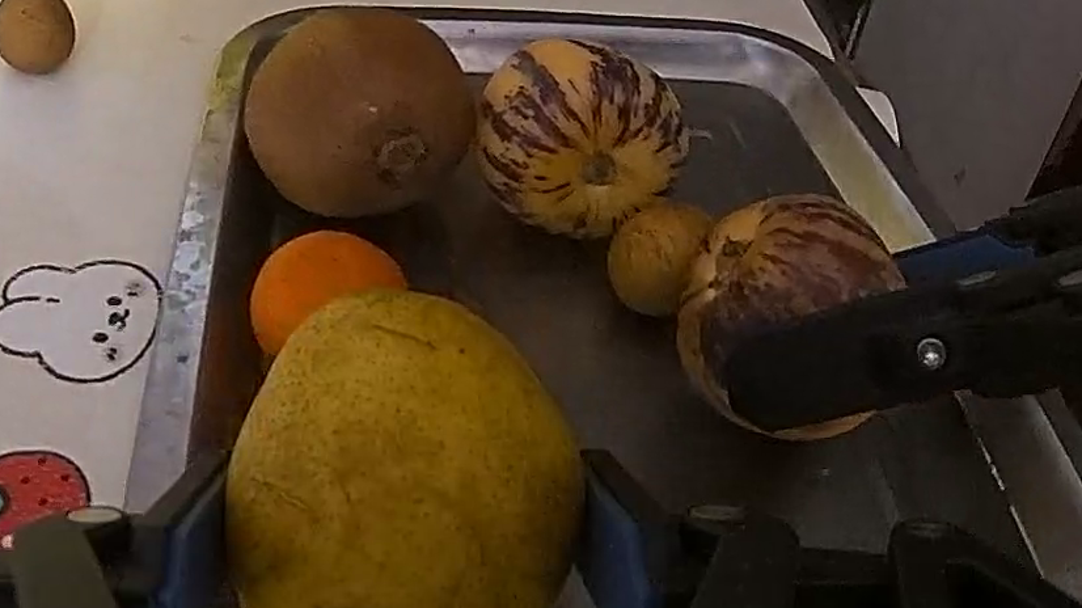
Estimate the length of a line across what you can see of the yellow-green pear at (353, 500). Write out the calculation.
Actual size ≈ 4.9 cm
Edges: (233, 447), (560, 591)
Size in the image = sqrt((560 - 233)^2 + (591 - 447)^2) = 357 px
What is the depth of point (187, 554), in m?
0.109
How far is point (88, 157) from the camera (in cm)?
25.8
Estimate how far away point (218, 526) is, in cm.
12.4
